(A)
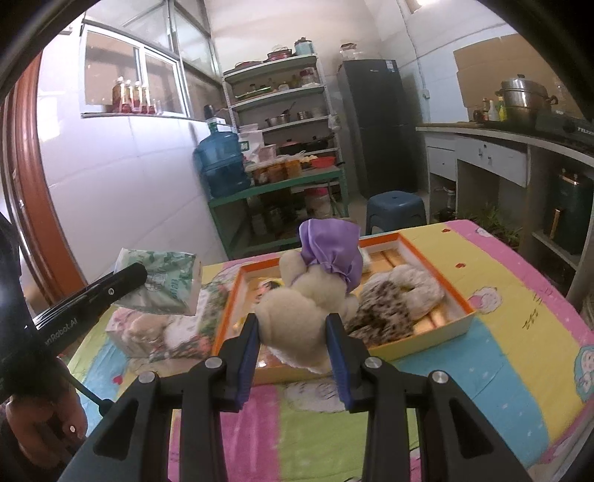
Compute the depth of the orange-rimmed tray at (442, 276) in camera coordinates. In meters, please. approx. 0.26 metres
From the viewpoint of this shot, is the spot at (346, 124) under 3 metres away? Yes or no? yes
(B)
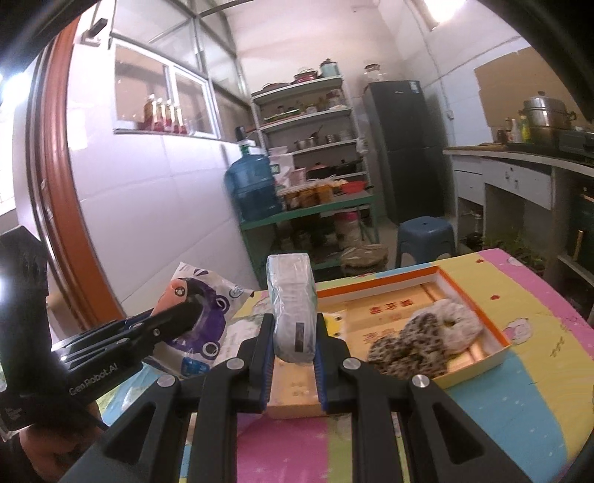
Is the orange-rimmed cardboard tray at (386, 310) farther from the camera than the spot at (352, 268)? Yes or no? no
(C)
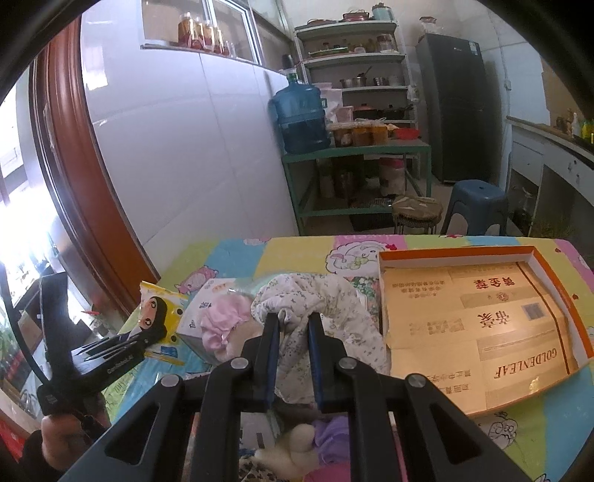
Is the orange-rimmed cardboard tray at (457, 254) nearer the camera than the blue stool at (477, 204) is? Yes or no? yes
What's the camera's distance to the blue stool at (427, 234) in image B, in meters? approx. 0.95 metres
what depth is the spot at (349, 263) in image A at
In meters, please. approx. 0.14 metres
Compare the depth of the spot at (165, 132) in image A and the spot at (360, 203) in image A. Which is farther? the spot at (360, 203) in image A
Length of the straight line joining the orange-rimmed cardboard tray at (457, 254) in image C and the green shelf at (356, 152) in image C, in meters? approx. 0.97 metres
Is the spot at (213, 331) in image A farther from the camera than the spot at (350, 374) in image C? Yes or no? yes
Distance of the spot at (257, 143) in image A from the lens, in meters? approx. 1.55 metres
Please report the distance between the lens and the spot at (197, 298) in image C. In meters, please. approx. 0.25 metres
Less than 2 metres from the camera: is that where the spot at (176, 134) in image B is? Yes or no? yes
